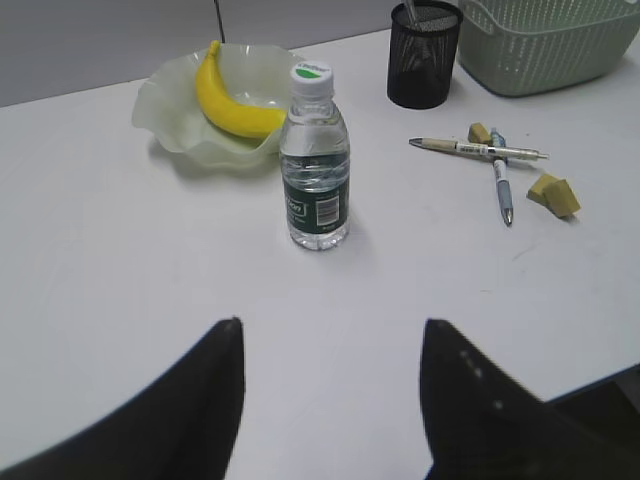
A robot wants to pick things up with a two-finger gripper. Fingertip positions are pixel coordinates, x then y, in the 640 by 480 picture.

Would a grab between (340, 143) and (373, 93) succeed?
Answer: No

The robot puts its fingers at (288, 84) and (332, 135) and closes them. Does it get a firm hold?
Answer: Yes

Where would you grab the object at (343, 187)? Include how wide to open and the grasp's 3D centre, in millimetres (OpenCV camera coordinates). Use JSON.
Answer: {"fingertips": [[276, 115], [348, 112]], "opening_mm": 54, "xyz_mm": [-5, -80, 366]}

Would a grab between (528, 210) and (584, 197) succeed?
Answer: Yes

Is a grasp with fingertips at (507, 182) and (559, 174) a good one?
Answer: No

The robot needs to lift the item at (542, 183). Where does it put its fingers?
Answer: [[534, 210], [572, 185]]

